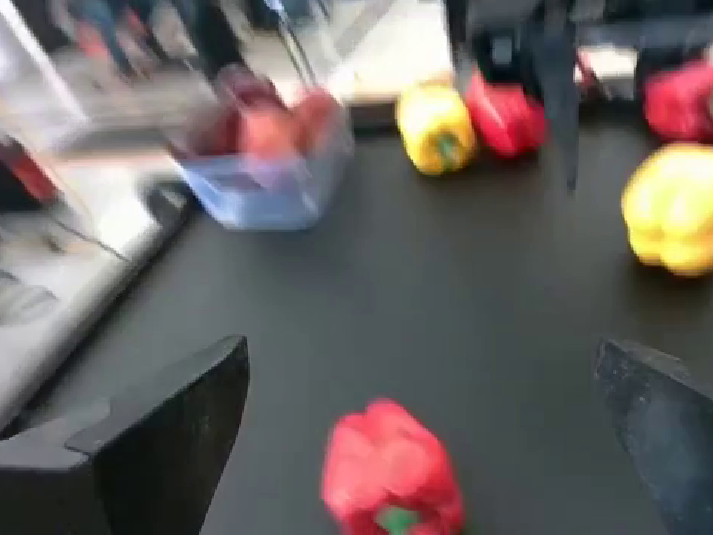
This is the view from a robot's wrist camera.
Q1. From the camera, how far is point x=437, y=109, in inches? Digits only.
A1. 19.0

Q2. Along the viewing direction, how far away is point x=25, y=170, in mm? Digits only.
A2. 2567

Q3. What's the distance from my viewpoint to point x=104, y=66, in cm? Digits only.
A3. 413.1

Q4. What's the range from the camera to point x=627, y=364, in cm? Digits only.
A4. 9.2

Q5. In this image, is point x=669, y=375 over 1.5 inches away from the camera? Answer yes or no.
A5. yes

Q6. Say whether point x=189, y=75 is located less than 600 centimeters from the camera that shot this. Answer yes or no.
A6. yes

